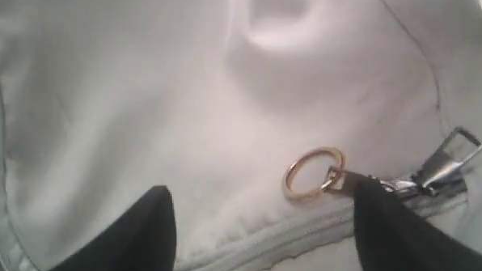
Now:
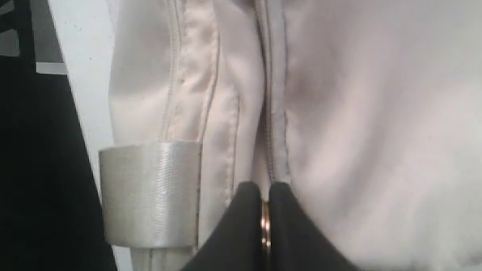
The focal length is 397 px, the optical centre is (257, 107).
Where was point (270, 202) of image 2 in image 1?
on the gripper
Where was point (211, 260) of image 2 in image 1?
on the gripper
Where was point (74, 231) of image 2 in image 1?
out of view
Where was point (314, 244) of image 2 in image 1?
on the gripper
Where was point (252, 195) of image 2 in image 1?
on the gripper
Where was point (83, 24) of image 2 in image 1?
out of view
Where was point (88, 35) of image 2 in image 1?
out of view
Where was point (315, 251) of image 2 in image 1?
on the gripper
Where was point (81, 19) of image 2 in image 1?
out of view
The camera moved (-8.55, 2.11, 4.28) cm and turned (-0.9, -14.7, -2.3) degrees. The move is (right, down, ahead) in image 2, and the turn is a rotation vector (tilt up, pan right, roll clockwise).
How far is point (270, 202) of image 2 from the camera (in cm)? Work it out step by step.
In image 1: it moves with the camera, so can't triangulate
Estimated depth ≈ 10.4 cm
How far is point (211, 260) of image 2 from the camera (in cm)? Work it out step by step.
In image 1: it moves with the camera, so can't triangulate
Estimated depth ≈ 7.8 cm
